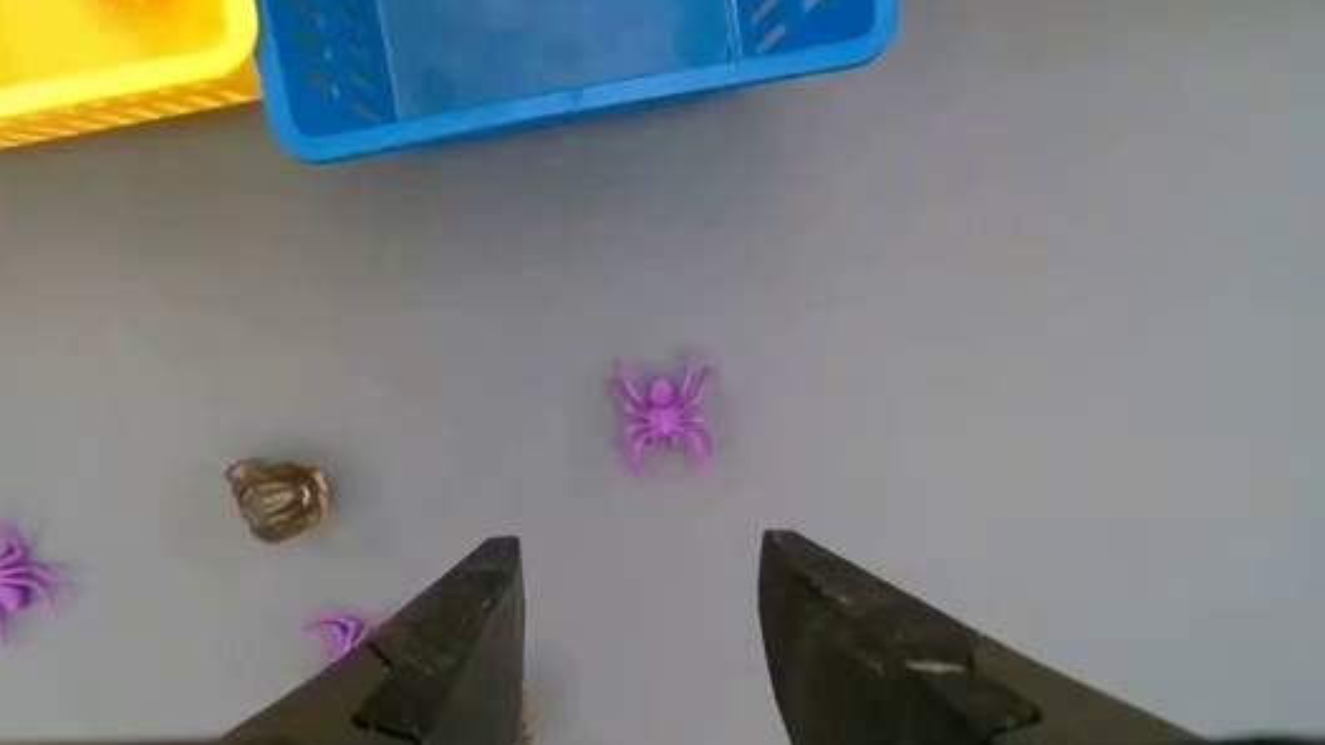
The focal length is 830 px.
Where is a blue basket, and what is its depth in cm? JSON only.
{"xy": [397, 69], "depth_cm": 19.8}
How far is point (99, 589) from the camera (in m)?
0.21
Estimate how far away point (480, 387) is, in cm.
20.7
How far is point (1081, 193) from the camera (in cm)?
20.3
